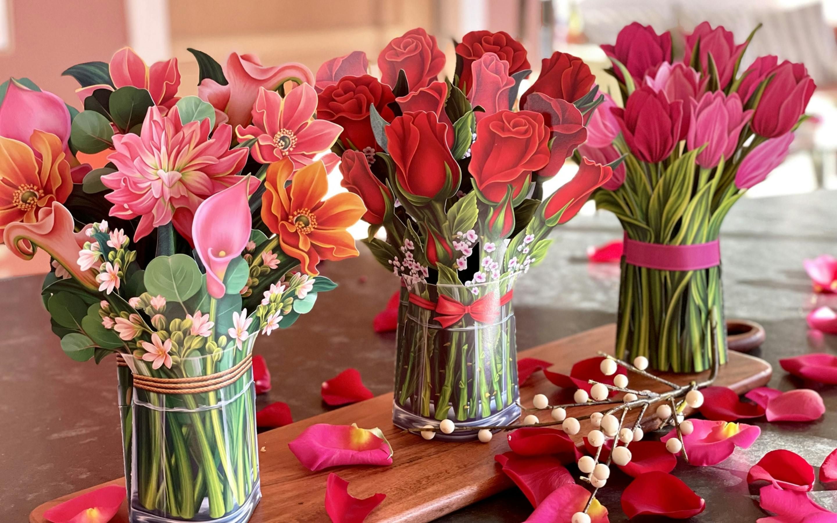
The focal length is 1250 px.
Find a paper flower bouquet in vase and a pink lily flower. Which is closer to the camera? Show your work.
Paper flower bouquet in vase: at (457, 202), depth ≈ 85.4 cm
Pink lily flower: at (222, 237), depth ≈ 70.7 cm
Depths: 70.7 < 85.4
Closer to the camera: pink lily flower
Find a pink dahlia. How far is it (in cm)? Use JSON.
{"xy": [170, 170], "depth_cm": 70.9}
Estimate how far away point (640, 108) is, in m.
0.997
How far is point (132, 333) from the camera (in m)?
0.737
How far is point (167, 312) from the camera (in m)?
0.731
